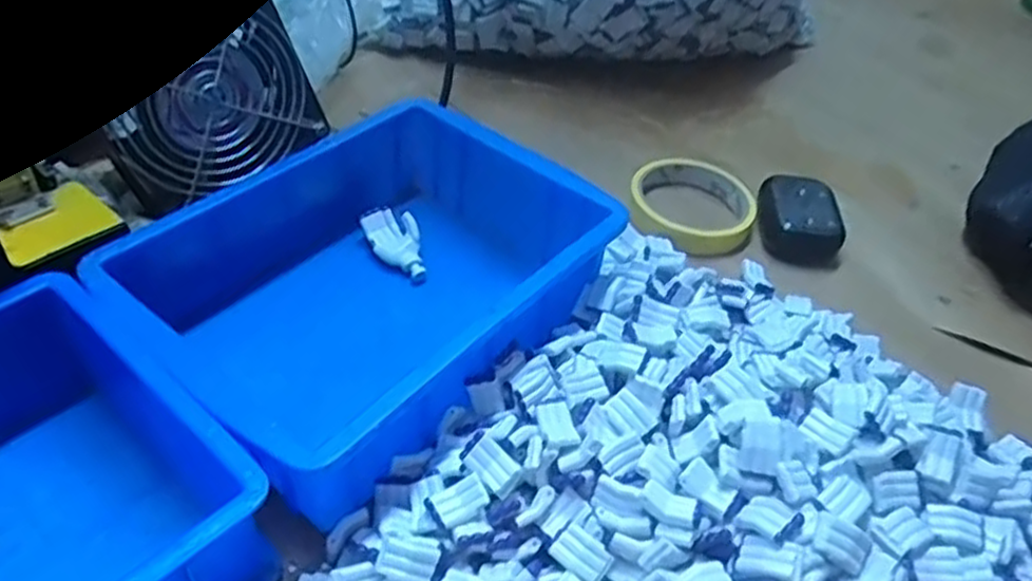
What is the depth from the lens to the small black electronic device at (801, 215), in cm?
54.7
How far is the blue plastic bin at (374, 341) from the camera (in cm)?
42.3
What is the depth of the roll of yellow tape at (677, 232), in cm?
54.8
